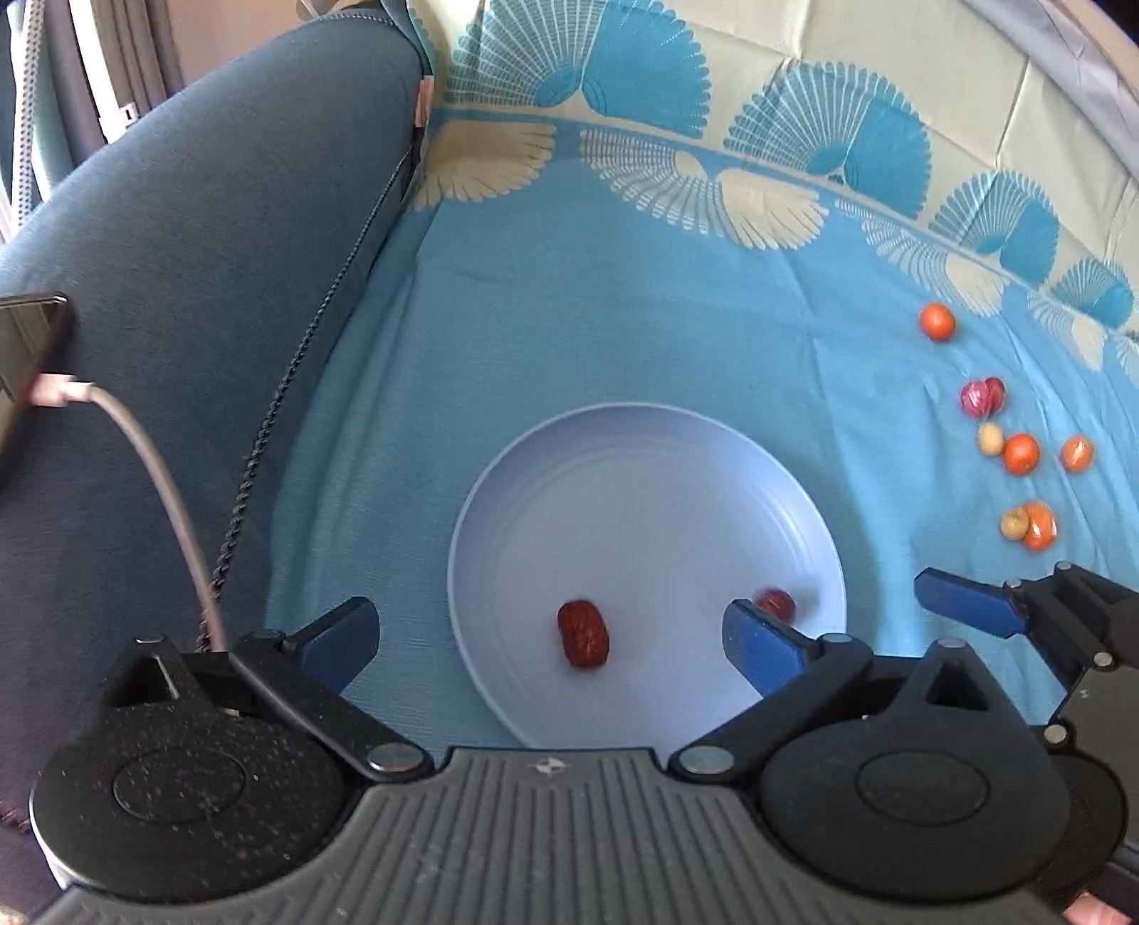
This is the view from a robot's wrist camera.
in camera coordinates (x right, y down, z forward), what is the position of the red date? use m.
0.013, 0.069, 0.225

